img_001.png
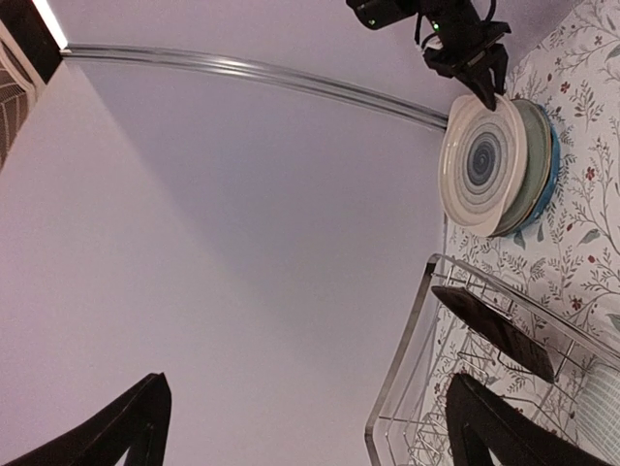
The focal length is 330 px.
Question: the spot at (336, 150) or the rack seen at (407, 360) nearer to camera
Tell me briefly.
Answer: It's the rack seen at (407, 360).

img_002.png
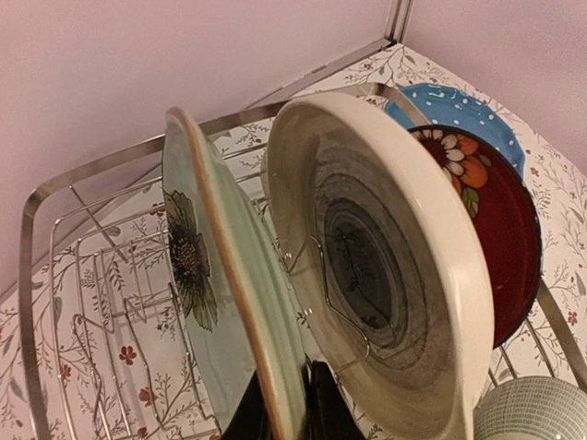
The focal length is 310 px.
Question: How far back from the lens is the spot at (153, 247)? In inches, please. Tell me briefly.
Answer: 11.0 in, roughly.

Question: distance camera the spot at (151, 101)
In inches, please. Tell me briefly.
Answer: 11.1 in or so.

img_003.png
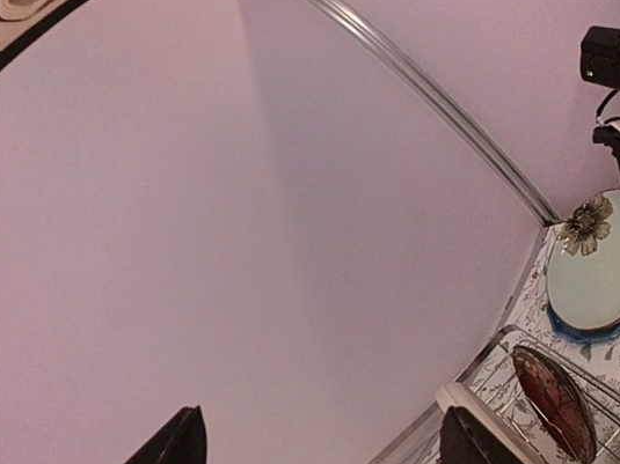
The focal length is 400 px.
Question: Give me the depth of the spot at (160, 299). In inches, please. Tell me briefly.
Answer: 20.1 in or so.

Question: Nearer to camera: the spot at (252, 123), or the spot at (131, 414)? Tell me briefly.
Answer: the spot at (131, 414)

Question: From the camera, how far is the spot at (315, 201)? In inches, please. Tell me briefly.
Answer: Roughly 23.8 in from the viewpoint.

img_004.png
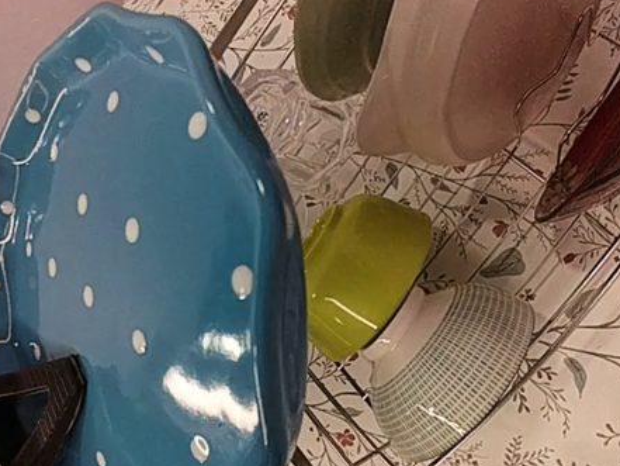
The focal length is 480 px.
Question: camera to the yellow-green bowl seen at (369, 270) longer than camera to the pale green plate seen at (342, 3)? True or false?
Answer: true

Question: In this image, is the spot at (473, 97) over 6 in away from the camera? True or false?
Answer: true

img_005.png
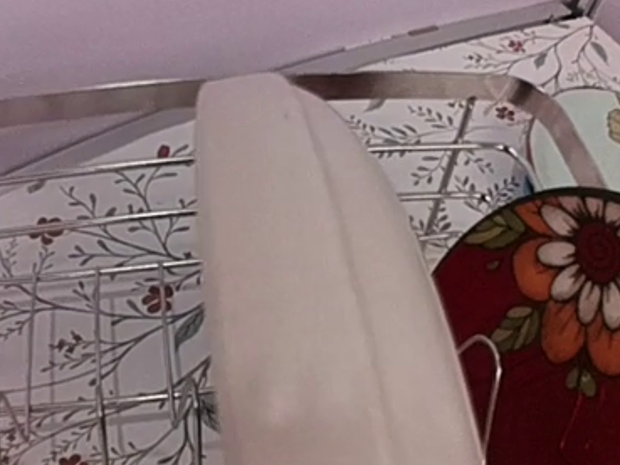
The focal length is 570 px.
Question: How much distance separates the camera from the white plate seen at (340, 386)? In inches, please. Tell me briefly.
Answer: Estimated at 2.6 in.

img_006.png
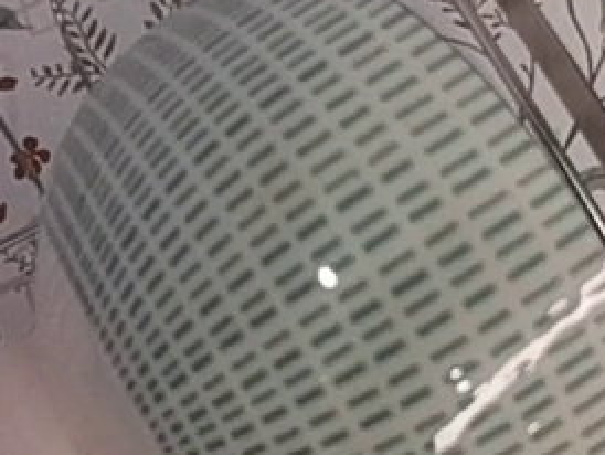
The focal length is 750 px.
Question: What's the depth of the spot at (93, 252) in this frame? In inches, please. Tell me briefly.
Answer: Somewhere near 2.9 in.

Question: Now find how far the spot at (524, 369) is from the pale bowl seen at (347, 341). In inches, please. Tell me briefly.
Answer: roughly 0.6 in

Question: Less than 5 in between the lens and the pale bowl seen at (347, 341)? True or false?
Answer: true

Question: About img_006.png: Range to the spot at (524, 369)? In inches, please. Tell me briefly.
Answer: It's 2.4 in away.

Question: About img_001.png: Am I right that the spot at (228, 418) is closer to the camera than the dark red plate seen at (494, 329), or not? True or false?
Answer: false

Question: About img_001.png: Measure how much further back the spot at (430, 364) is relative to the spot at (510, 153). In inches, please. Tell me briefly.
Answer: Looks like 7.1 in.

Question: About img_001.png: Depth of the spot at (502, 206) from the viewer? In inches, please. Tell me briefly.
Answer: Roughly 13.1 in from the viewpoint.

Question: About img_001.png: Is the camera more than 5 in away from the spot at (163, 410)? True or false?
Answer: false

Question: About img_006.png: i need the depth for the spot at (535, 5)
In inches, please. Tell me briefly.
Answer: 9.9 in from the camera.

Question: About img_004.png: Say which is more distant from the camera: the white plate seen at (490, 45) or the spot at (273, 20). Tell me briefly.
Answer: The spot at (273, 20) is the farther one.

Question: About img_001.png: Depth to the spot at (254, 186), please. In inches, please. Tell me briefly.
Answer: Around 23.0 in.

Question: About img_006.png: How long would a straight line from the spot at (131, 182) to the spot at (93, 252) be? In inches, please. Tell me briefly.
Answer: 0.3 in

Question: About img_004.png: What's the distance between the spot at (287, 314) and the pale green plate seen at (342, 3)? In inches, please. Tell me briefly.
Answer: I'd say 6.5 in.

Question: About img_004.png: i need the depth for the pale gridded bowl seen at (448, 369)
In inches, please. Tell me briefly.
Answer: I'd say 8.3 in.

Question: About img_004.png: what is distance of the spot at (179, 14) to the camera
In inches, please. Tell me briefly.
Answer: It's about 22.6 in away.

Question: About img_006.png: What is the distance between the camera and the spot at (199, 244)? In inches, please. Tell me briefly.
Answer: The camera is 2.7 in from the spot at (199, 244).

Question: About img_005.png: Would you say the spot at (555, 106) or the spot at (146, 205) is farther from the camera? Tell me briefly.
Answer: The spot at (146, 205) sits farther back.

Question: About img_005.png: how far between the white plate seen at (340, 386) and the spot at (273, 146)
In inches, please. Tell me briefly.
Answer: Close to 1.5 in.

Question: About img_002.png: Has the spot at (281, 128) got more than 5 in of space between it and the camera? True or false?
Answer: true

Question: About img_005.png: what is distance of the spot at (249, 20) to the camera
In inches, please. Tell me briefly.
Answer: That's 13.6 in.

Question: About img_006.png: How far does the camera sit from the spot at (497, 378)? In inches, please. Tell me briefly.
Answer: That's 2.4 in.

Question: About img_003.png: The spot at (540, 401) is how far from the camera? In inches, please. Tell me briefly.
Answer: Close to 14.3 in.

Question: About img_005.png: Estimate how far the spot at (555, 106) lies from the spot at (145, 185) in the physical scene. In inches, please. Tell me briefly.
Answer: Straight line: 8.3 in.

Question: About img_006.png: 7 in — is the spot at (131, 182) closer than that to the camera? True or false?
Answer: true

